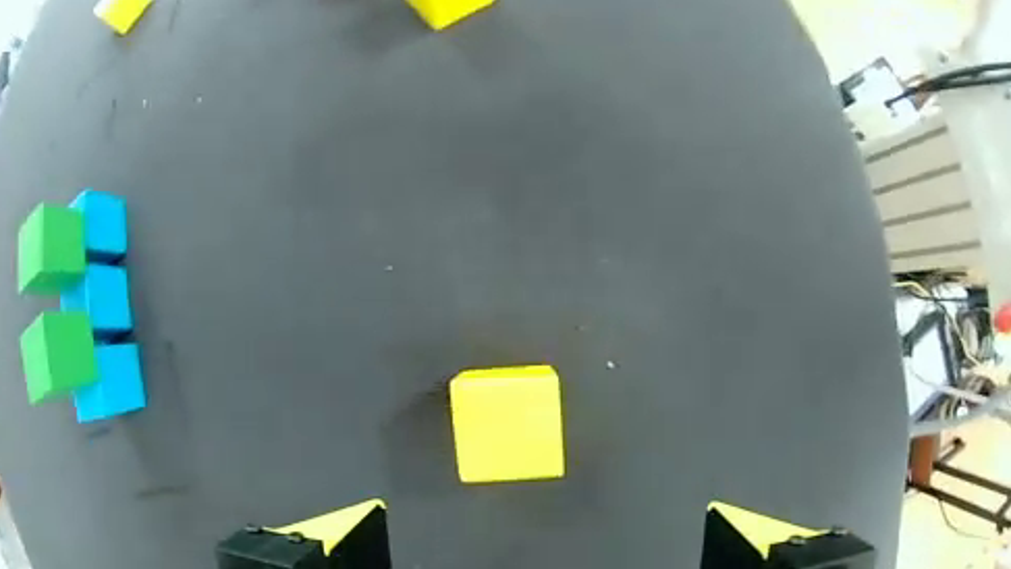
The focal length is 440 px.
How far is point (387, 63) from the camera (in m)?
0.141
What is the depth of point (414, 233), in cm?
14.6
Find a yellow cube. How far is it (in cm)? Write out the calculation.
Location: (505, 408)
Opposite edges: (503, 367), (510, 479)
Size in the image = √((510 - 503)² + (479 - 367)²) = 112 px
True size ≈ 3.2 cm
Depth = focal length · true size / size in the image = 440 · 3.2 / 112 = 12.6 cm
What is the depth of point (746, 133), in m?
0.153
